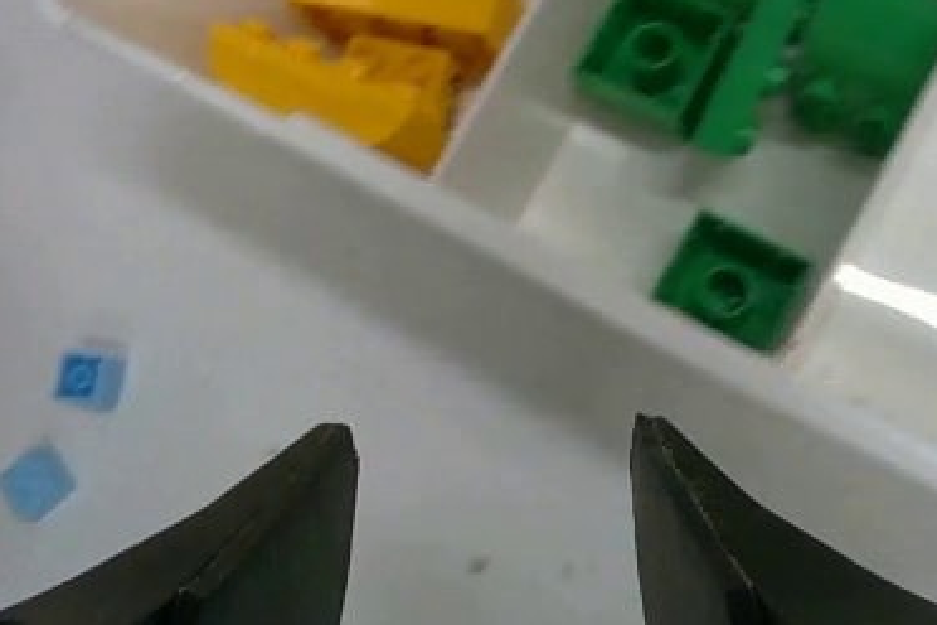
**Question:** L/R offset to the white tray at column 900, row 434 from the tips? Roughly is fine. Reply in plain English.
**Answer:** 0.07m to the right, more or less.

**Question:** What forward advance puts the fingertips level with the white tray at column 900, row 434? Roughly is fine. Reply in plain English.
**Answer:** About 0.01m along the axis.

